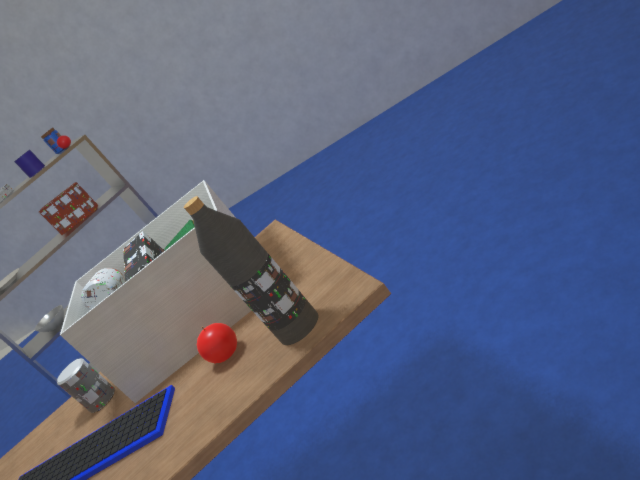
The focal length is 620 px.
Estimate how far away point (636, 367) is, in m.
1.61
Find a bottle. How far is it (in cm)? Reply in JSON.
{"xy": [252, 273], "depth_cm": 105.6}
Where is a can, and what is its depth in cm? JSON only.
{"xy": [86, 385], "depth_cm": 138.3}
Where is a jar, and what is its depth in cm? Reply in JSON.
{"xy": [101, 286], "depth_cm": 136.8}
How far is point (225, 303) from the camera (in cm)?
131.5
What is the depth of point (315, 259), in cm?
133.9
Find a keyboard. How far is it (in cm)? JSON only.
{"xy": [108, 442], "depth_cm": 122.7}
